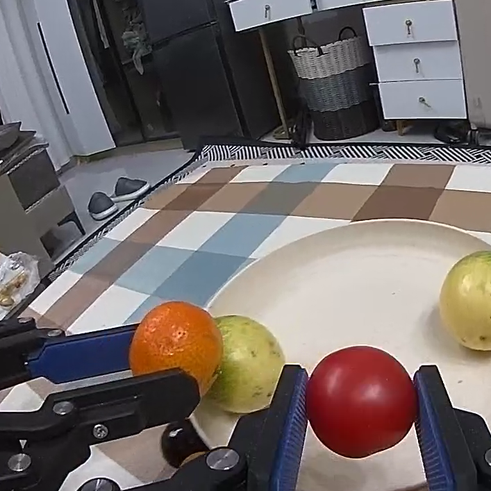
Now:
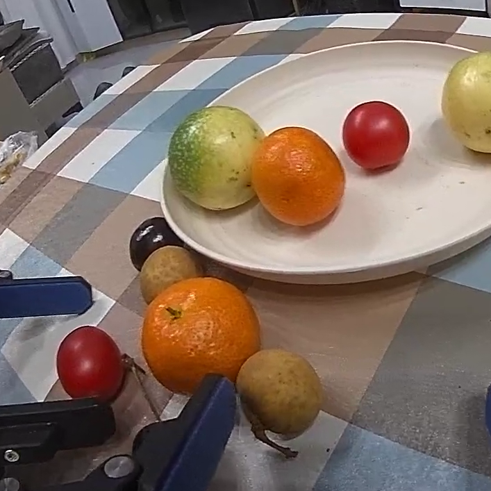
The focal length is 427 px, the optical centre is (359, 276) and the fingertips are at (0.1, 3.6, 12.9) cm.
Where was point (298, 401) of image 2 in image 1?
out of view
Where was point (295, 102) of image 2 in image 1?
[301, 285]
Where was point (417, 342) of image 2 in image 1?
out of view
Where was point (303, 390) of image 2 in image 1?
out of view
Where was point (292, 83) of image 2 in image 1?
[298, 265]
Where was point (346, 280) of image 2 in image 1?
out of view
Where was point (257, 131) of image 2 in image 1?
[274, 345]
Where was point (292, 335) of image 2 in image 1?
out of view
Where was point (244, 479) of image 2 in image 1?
out of view
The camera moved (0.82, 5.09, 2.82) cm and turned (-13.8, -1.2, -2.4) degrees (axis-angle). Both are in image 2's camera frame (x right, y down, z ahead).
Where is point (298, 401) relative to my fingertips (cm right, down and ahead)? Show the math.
Match in image 1: out of view, so can't triangulate
Depth ≈ 12.8 cm
Right of the camera ≈ -1.9 cm
Down from the camera ≈ 3.9 cm
From the fingertips = (right, down, depth) - fingertips = (-1.9, 3.9, 12.8) - (0.1, 3.6, 12.9) = (-2.0, 0.3, -0.1) cm
Would the fingertips close on that exact spot? maybe
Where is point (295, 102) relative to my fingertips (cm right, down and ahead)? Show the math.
Match in image 1: (301, 285)
Lens distortion: too large to triangulate
Depth ≈ 27.9 cm
Right of the camera ≈ -4.5 cm
Down from the camera ≈ -12.2 cm
From the fingertips = (right, down, depth) - fingertips = (-4.5, -12.2, 27.9) - (0.1, 3.6, 12.9) = (-4.6, -15.8, 15.0) cm
Would the fingertips close on that exact spot? no
